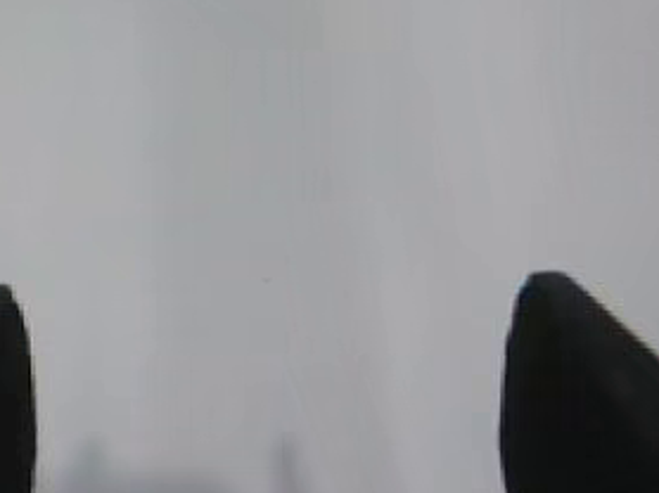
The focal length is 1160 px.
Is the surface at column 321, row 278 less than 31 cm away from where the picture was taken? Yes or no?

no

Kindly provide the distance between the surface at column 413, row 280 and the surface at column 425, row 100. (in centimeters)

7.5 cm

Please report the distance between the lens and the surface at column 425, row 100. (in centimeters)

42.3 cm

Determine whether the surface at column 584, row 29 is positioned at a distance of less than 30 cm from the camera. Yes or no?

no

Determine the distance from the surface at column 321, row 278 to the surface at column 591, row 124. (in centimeters)

11.8 cm

